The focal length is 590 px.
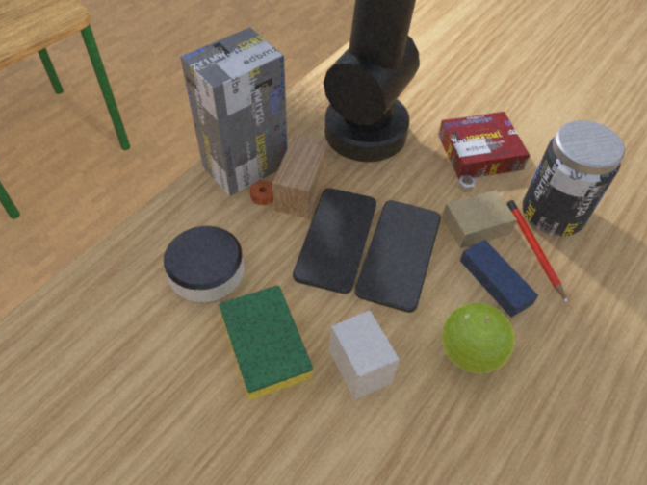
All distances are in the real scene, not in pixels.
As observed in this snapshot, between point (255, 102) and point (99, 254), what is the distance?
0.818 ft

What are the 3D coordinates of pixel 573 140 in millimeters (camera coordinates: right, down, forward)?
(263, -108, 629)

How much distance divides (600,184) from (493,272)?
0.143 m

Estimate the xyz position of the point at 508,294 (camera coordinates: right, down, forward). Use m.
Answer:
(0.197, 0.056, 0.631)

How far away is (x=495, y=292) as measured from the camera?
2.109ft

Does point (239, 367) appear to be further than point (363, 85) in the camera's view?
No

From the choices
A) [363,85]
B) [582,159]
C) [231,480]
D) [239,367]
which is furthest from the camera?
[363,85]

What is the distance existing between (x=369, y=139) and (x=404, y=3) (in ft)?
0.589

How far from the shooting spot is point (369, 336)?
0.558m

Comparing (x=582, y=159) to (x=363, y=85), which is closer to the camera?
(x=582, y=159)

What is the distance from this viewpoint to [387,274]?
657 millimetres

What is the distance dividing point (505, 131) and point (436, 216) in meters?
0.163

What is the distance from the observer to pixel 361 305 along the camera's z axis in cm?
64.2

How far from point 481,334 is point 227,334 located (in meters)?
0.253

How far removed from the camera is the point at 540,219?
691 mm

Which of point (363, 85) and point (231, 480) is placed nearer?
point (231, 480)

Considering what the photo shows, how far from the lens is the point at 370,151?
2.456 ft

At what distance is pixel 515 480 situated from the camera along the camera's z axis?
1.765 ft

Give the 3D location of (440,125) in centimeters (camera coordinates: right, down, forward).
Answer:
(15.5, -15.5, 78.6)

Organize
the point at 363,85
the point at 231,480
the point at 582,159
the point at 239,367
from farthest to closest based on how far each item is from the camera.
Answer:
1. the point at 363,85
2. the point at 582,159
3. the point at 239,367
4. the point at 231,480

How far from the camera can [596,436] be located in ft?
1.850

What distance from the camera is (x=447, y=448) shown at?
553mm

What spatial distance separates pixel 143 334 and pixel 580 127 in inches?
20.23
